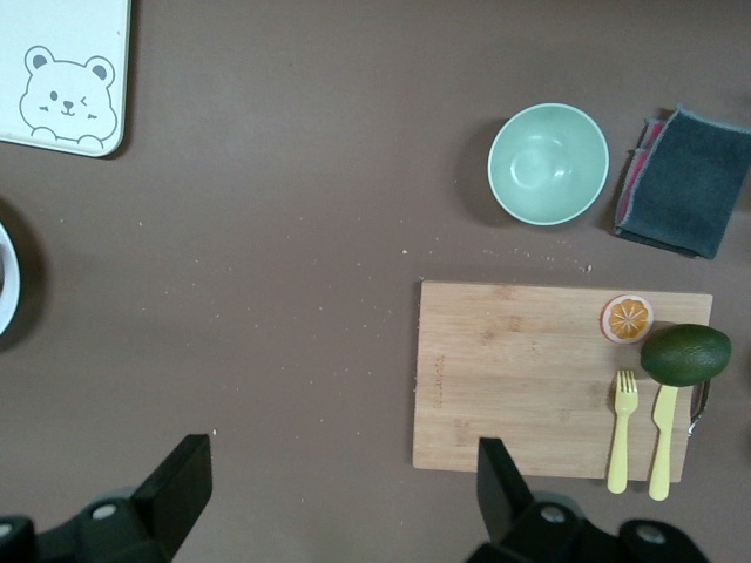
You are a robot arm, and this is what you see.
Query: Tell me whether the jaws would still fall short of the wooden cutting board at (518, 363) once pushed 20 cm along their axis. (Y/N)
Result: Y
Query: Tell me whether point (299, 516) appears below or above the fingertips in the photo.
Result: below
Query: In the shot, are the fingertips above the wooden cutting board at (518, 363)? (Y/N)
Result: N
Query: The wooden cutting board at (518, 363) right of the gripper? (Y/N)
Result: Y
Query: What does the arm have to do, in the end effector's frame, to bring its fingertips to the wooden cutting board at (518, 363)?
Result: 17.9 cm to the right, then 7.7 cm down, then 36.2 cm forward
